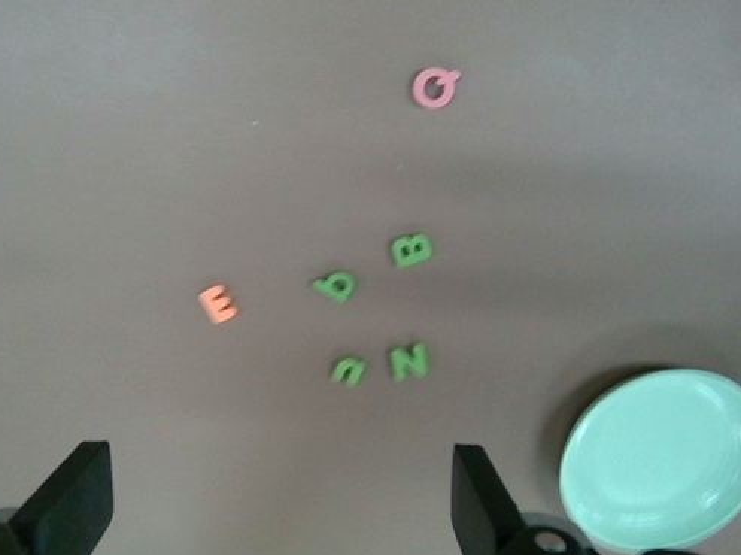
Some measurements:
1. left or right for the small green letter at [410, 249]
right
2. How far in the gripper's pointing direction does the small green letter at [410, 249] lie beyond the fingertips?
0.348 m
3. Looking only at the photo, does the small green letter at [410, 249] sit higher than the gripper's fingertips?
yes
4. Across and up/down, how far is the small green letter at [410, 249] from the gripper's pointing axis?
0.091 m to the right; 0.038 m up
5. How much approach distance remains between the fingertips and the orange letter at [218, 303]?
0.351 m
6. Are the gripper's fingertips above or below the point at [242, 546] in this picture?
above
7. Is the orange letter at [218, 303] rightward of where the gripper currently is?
no
